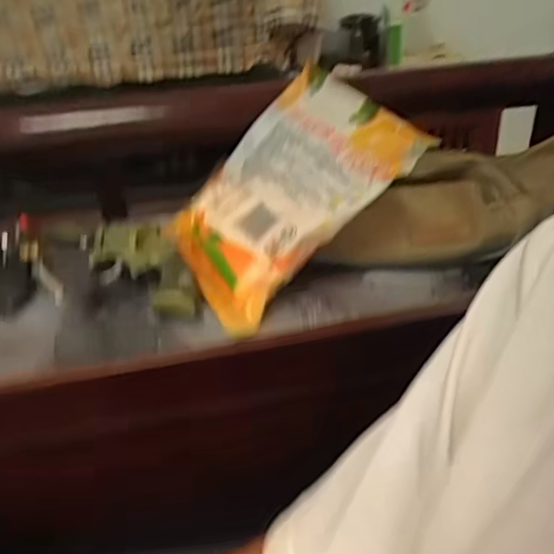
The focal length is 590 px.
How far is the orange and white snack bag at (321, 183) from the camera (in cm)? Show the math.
Edge pixels: (395, 114), (208, 305)
Real size ≈ 22.5 cm
Apparent size = sqrt((395 - 208)^2 + (305 - 114)^2) = 267 px
Depth = focal length * real size / apparent size = 590 * 22.5 / 267 = 49.7 cm
